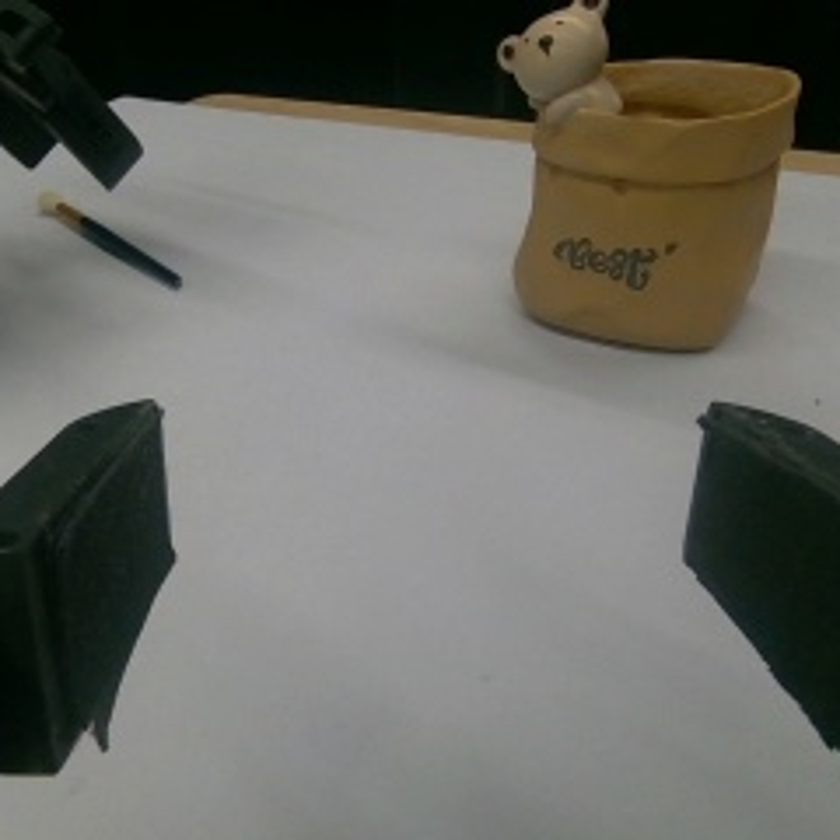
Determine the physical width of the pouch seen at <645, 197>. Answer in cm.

~7.4 cm.

